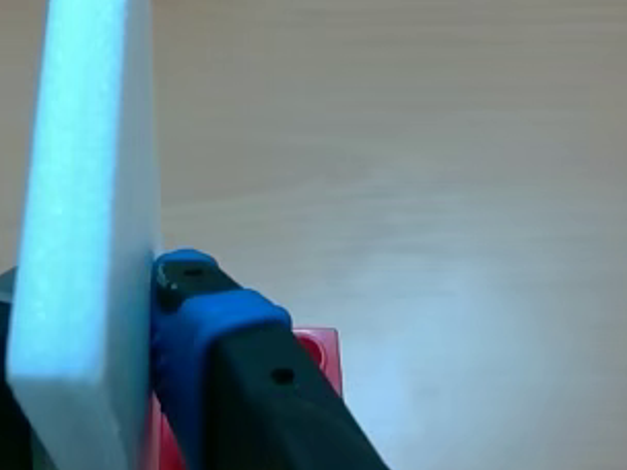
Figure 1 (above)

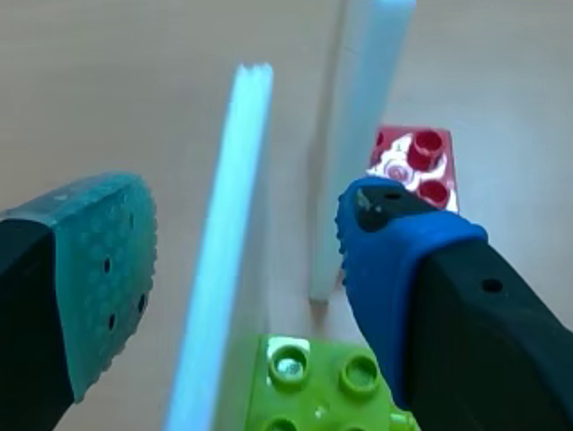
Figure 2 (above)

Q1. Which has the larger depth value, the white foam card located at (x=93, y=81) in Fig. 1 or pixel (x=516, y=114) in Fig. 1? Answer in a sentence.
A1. I think pixel (x=516, y=114) in Fig. 1.

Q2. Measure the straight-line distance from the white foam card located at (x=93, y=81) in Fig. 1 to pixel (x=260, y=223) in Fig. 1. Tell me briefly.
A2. Somewhere around 20.5 centimeters.

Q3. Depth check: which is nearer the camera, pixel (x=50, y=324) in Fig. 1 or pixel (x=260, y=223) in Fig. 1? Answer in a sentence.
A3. Pixel (x=50, y=324) in Fig. 1 sits closer.

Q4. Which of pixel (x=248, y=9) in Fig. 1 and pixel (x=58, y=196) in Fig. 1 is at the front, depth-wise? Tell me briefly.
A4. Should be pixel (x=58, y=196) in Fig. 1.

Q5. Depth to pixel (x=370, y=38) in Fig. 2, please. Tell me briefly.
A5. Estimated at 10.2 centimeters.

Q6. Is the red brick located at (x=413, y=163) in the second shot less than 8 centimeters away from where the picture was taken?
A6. no

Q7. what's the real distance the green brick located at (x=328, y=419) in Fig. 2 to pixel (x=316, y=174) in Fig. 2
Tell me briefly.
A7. Around 8.5 centimeters, point to point.

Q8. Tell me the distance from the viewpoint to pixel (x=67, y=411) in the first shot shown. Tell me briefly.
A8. 7.0 centimeters, roughly.

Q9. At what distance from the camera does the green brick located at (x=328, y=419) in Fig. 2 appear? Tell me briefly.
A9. 15.9 centimeters or so.

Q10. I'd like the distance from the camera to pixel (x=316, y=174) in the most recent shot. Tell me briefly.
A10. Close to 22.1 centimeters.

